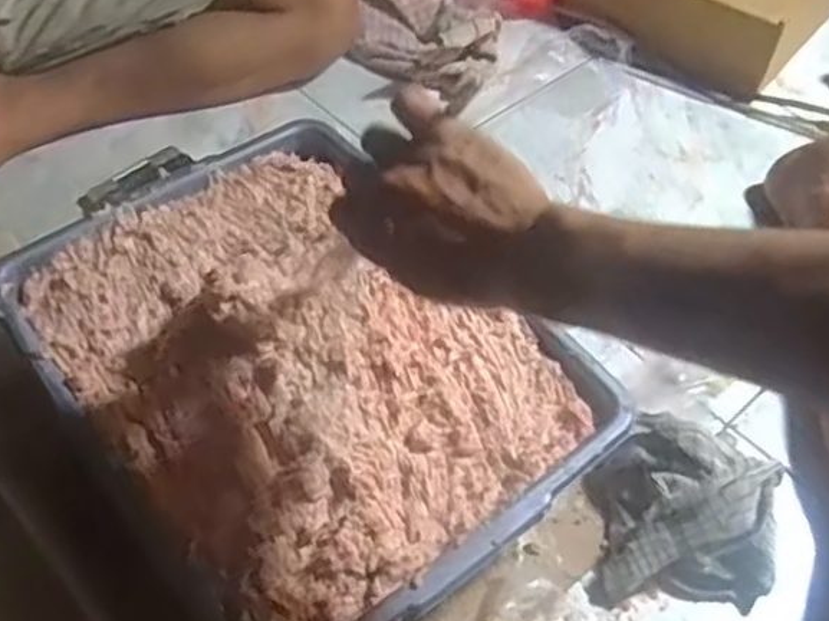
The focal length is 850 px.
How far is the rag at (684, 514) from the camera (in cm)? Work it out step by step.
Edges: (683, 419), (683, 601)
True span ≈ 13.2 cm
Span in the image = 601 - 419 = 182 px
Distance from the camera = focal length · true span / span in the image = 850 · 13.2 / 182 = 61.6 cm
